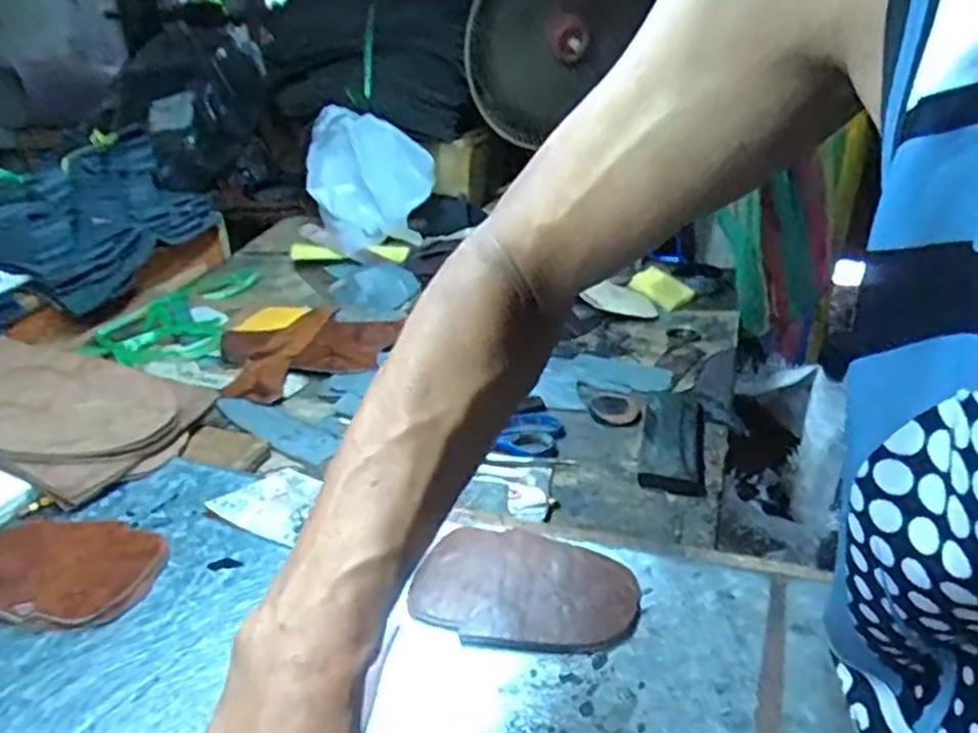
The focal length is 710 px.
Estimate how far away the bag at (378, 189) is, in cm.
120.9
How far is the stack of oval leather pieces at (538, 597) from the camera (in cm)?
49.9
